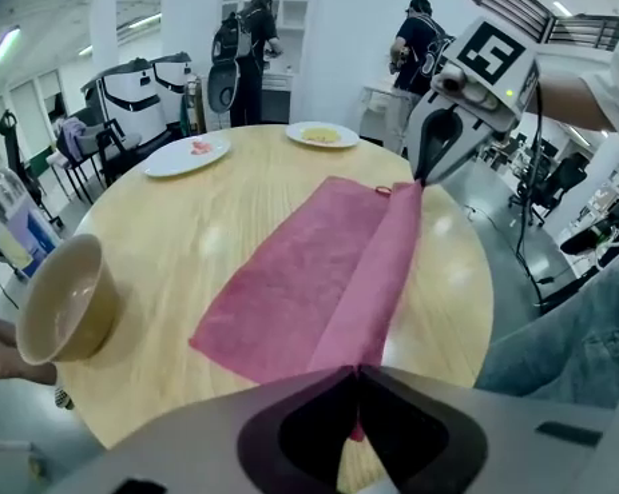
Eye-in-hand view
Q1. the depth at the towel located at <318, 277>?
A1. 18.1 centimeters, roughly.

Q2. From the camera's point of view, is the spot at pixel <511, 403> more than 1.9 centimeters away? True or false?
A2. true

Q3. Estimate the distance from the camera to the spot at pixel <526, 232>.
A3. The depth is 168.5 centimeters.

Q4. Please verify whether the lens is less than 440 centimeters from the spot at pixel <372, 82>. True or false?
A4. true

Q5. What's the z-distance of the spot at pixel <328, 239> from the camera?
A5. 21.3 centimeters or so.

Q6. Please tell me the depth of the spot at pixel <369, 445> as seen from the camera.
A6. Close to 9.4 centimeters.

Q7. What is the distance between the camera and the spot at pixel <234, 290>?
A7. 17.0 centimeters from the camera.

Q8. distance from camera to the spot at pixel <326, 305>?
A8. 16.2 centimeters or so.

